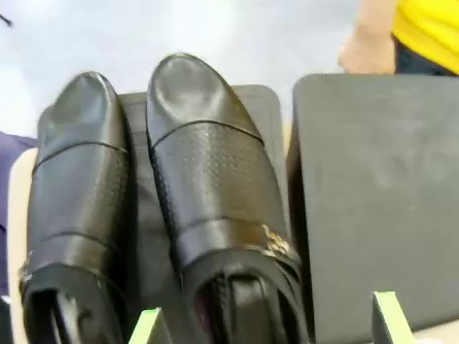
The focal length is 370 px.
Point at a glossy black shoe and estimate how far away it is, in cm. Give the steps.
Pixel: (215, 179)
Edge pixels: (173, 247), (283, 216)
Size in pixels = √((283 − 173)² + (247 − 216)²) = 114 px
Real size ≈ 7.3 cm
Depth = focal length × real size ÷ size in pixels = 370 × 7.3 ÷ 114 = 23.7 cm
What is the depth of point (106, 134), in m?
0.255
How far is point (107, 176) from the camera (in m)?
0.246
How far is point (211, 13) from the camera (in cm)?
143.4
